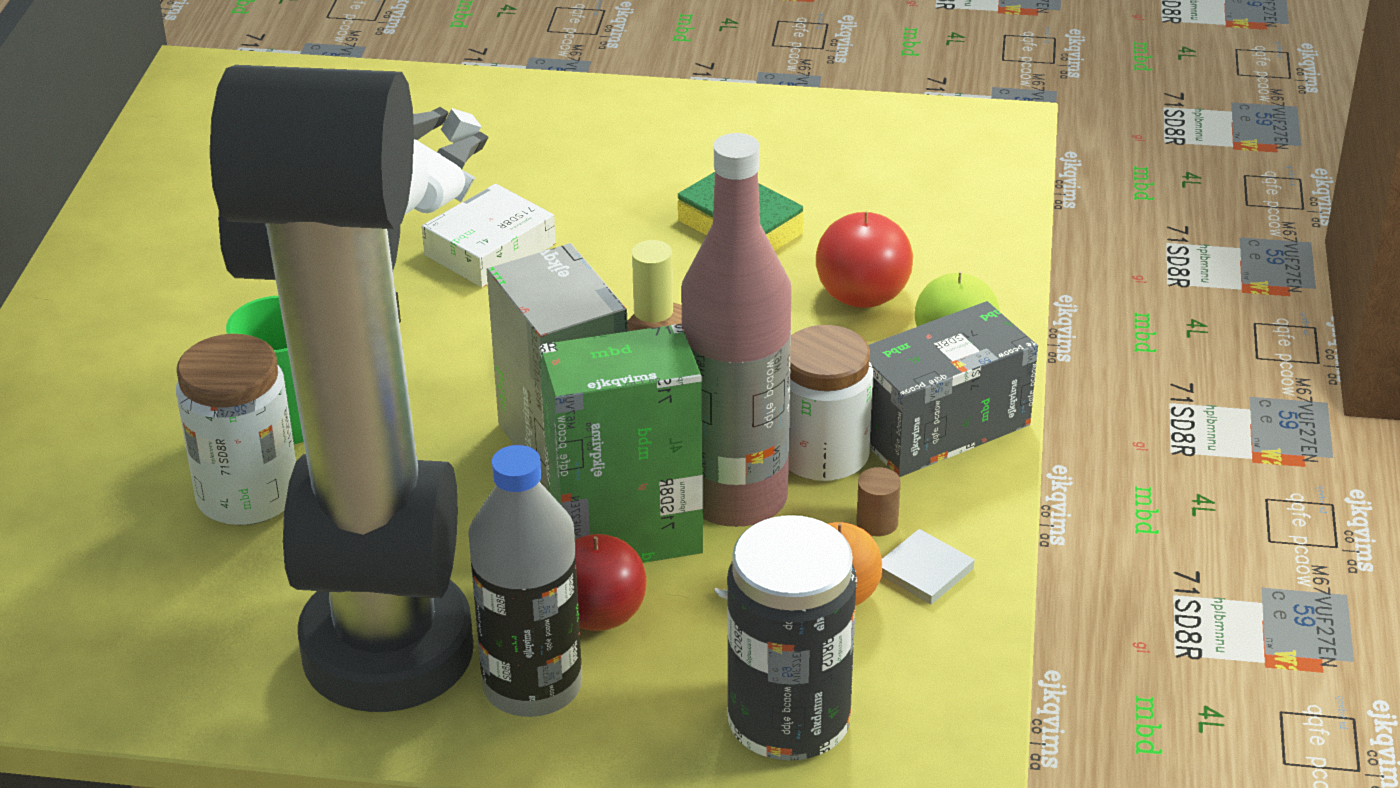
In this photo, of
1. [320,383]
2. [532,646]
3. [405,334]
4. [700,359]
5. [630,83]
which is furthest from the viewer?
[630,83]

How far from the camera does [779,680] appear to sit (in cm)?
151.5

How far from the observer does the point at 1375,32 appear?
279.2 cm

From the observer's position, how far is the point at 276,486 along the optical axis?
1736 mm

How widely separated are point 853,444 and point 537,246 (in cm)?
38.3

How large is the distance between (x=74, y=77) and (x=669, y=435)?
2.419 ft

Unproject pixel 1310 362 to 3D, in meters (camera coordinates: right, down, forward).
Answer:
(0.729, -0.038, 2.884)

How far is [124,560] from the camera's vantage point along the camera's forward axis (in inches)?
67.83

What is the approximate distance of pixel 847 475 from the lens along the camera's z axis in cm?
177.8

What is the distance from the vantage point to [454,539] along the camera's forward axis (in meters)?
1.60

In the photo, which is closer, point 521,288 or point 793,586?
point 793,586

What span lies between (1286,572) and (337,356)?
57.36 inches

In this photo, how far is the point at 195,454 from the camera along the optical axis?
5.626ft

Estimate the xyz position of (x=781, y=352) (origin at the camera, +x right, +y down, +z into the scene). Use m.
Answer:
(0.056, -0.029, 1.667)

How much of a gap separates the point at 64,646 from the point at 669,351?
46.1cm

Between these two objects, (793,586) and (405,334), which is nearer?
(793,586)

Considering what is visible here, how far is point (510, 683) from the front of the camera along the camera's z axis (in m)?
1.58
